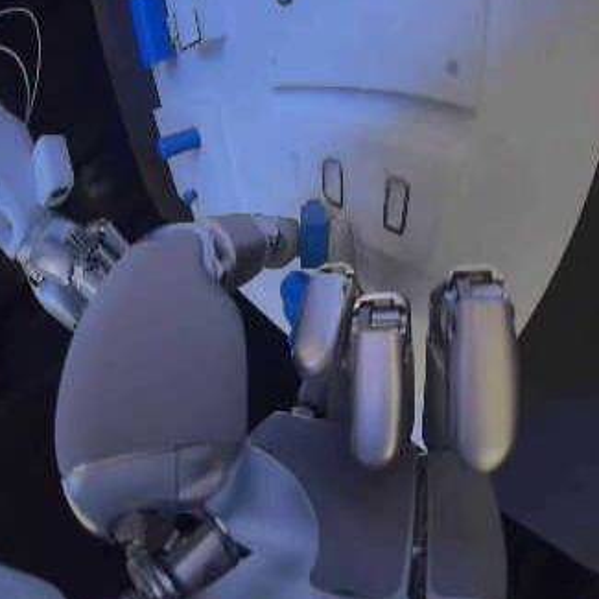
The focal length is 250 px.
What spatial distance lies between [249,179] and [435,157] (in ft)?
0.477

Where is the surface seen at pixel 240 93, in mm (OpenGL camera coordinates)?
(-40, 114, -146)

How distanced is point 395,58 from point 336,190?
6.9cm

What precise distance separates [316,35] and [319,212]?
3.14 inches

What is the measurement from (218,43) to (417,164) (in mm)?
152

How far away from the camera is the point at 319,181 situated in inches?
5.59

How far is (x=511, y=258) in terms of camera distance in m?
0.087

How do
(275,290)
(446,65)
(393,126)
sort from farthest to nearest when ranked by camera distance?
1. (275,290)
2. (393,126)
3. (446,65)

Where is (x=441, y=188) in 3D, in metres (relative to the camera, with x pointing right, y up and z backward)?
(0.062, 0.037, -0.094)

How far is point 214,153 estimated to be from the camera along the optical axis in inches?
8.19

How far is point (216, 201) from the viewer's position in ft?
0.840

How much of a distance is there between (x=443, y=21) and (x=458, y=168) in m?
0.047

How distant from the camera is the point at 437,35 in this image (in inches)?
2.38

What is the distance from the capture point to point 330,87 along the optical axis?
0.104 m

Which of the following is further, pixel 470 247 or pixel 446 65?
pixel 470 247

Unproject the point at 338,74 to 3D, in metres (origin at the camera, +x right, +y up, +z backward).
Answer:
(0.019, 0.082, -0.095)

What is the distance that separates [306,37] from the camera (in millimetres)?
93

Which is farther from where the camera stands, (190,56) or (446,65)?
(190,56)

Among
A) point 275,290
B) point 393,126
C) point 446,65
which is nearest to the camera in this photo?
point 446,65

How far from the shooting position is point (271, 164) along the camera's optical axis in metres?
0.164

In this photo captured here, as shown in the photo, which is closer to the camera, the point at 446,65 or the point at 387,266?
the point at 446,65

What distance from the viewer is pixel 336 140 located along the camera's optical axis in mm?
119
